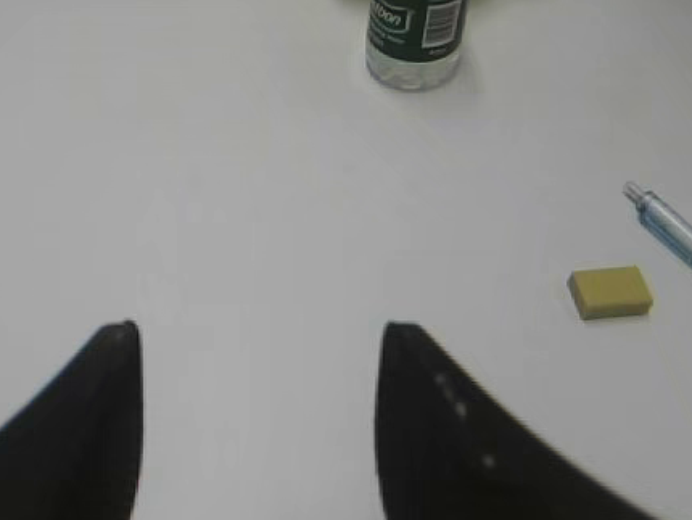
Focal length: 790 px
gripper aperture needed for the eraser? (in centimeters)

2.5 cm

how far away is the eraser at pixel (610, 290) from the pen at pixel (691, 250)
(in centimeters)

5.4 cm

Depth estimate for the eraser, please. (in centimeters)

38.2 cm

